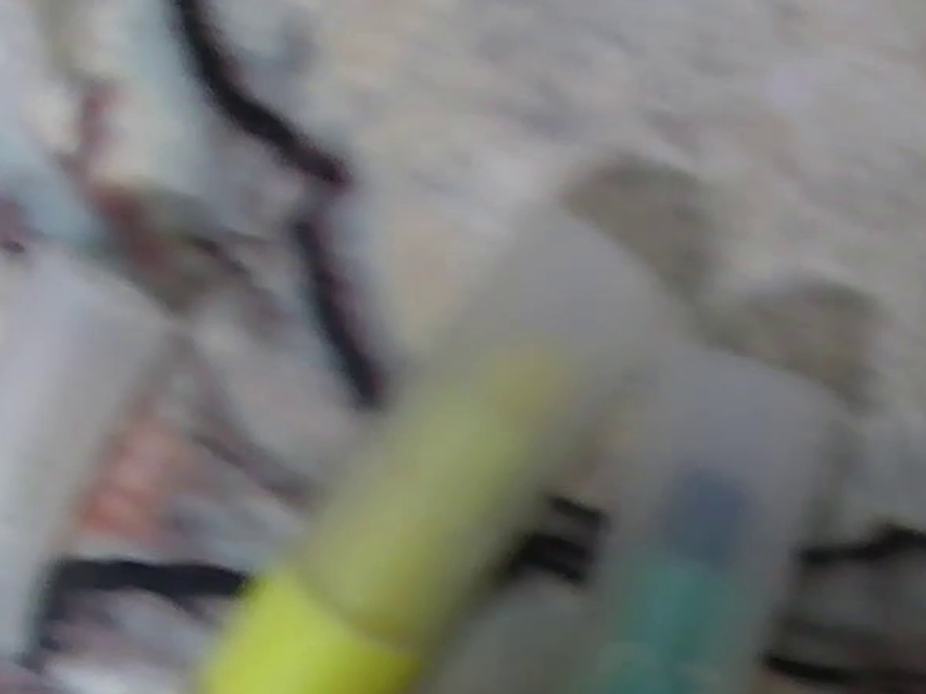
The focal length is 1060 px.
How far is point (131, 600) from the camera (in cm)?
9.6
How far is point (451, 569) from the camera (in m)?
0.081
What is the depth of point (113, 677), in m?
0.097
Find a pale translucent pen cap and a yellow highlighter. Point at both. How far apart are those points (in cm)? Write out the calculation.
Pale translucent pen cap: at (733, 438), depth ≈ 8.4 cm
Yellow highlighter: at (328, 639), depth ≈ 8.0 cm
Difference in the image plane ≈ 3.5 cm
Depth difference = 8.4 - 8.0 = 0.4 cm
Straight-line distance = √(difference in the image plane² + depth difference²) = √(3.5² + 0.4²) = 3.5 cm
